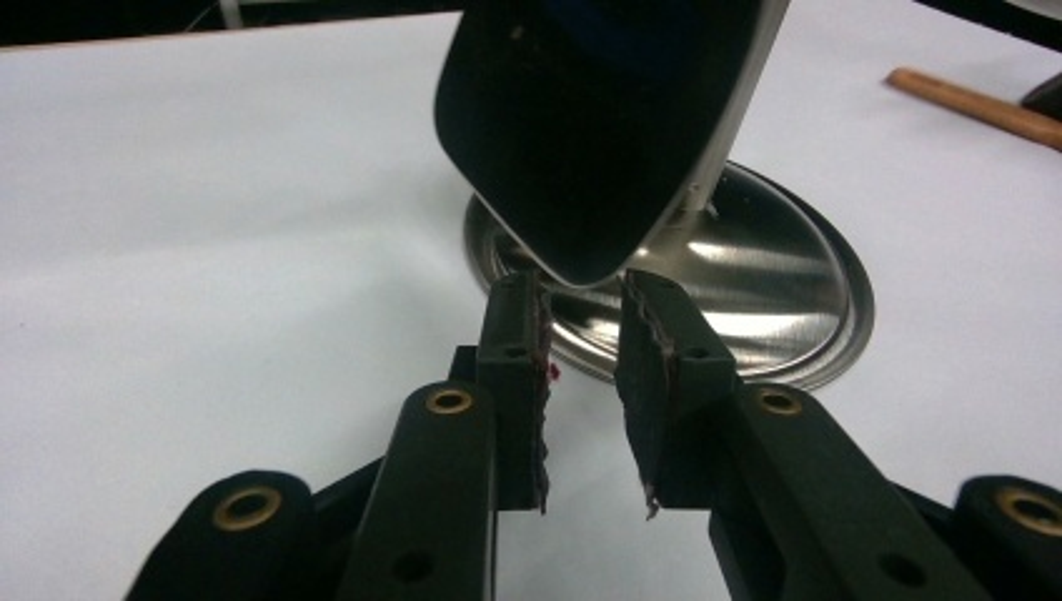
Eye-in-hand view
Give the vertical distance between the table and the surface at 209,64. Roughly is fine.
0.00 meters.
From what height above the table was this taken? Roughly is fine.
0.13 meters.
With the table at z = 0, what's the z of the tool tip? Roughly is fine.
0.05 meters.
